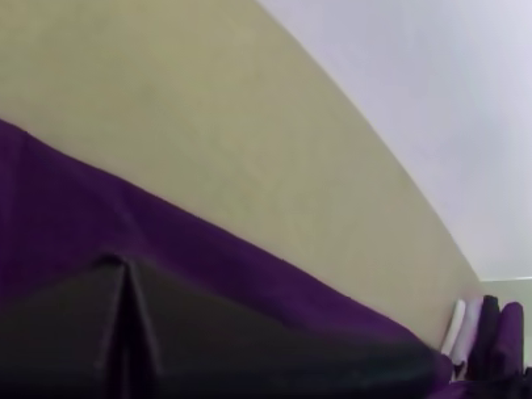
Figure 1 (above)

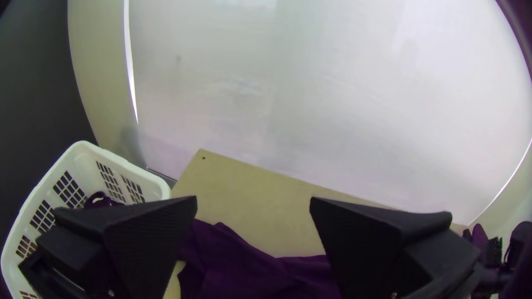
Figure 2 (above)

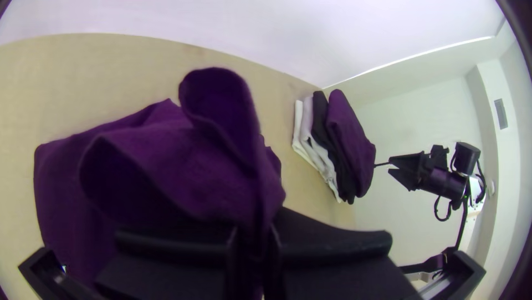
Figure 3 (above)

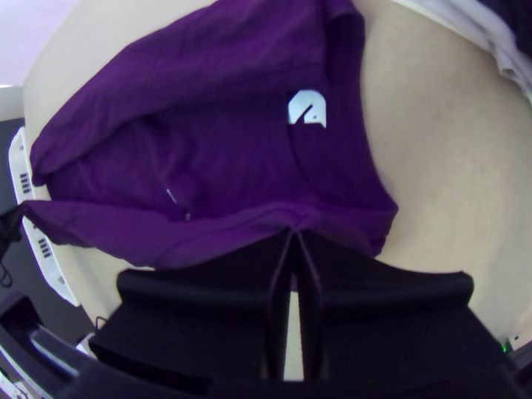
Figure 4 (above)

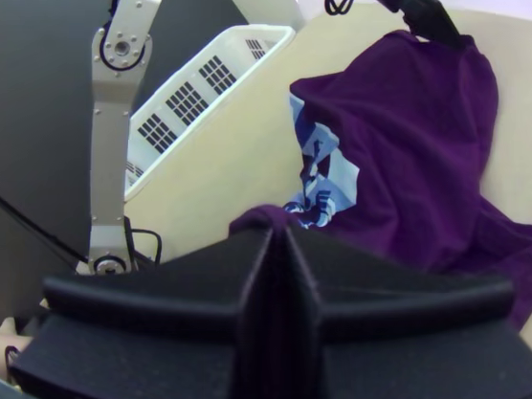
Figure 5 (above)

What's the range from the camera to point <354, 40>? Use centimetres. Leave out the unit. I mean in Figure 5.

54

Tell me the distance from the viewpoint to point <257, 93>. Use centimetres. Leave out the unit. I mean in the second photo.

47

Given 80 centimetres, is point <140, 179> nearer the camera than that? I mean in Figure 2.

Yes

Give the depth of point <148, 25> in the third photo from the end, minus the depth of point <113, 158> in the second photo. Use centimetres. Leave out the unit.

-7

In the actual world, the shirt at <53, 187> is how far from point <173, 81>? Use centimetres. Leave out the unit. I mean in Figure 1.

11

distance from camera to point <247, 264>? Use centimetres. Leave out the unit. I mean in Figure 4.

6

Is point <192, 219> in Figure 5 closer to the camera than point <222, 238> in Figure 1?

No

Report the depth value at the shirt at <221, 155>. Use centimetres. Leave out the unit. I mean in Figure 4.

23

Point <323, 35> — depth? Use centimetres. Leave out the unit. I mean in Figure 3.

51

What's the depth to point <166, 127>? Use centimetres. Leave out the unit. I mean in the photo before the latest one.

24

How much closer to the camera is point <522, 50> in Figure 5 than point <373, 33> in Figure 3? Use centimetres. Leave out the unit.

17

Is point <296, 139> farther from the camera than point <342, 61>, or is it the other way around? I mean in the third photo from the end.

point <342, 61>

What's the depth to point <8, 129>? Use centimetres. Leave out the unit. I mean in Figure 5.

114

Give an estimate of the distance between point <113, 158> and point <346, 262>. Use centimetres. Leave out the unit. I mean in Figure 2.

50

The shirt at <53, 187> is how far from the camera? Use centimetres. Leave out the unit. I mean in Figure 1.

19

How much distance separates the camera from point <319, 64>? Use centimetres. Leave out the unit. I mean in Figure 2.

38

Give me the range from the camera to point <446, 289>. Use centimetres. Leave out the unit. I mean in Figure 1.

68

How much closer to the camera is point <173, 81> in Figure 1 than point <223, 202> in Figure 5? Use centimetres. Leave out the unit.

21

